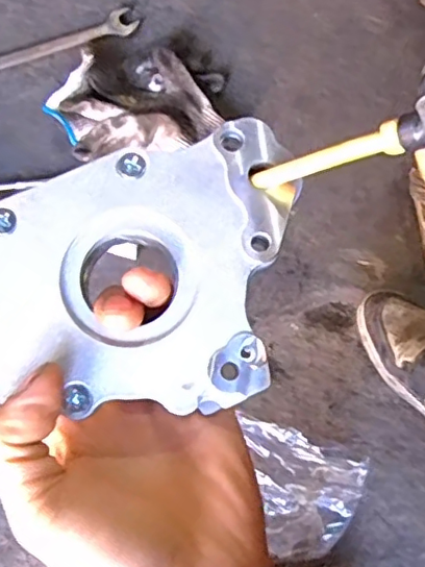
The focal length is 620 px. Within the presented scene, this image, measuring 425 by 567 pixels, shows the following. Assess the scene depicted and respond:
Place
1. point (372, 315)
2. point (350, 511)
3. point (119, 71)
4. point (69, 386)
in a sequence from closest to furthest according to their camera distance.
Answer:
1. point (69, 386)
2. point (350, 511)
3. point (372, 315)
4. point (119, 71)

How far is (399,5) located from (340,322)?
44.7 cm

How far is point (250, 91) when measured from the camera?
2.646 ft

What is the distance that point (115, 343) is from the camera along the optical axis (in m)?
0.235

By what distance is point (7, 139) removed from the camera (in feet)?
2.620

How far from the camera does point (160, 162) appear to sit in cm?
24.7

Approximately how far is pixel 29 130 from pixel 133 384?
65.0 cm

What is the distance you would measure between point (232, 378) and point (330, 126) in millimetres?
664

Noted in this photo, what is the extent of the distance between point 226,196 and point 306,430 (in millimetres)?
529

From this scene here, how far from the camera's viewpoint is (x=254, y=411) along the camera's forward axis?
0.726 metres

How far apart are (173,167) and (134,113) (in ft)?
1.709

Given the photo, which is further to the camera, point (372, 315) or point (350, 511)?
point (372, 315)

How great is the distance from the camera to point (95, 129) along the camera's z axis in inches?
29.60

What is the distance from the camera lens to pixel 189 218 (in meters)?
0.246

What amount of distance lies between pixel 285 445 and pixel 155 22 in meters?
0.568

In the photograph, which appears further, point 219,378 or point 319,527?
point 319,527

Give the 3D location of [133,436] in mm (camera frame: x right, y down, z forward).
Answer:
(-32, 62, 249)

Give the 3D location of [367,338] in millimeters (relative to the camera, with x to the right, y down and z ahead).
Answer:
(179, 64, 716)

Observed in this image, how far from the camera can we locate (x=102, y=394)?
0.231 m

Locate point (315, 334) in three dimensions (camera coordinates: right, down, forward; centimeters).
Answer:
(12.6, 6.3, 76.3)

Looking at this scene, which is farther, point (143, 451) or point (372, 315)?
point (372, 315)

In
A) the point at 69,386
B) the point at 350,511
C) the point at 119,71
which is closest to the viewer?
the point at 69,386

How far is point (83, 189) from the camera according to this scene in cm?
24.5
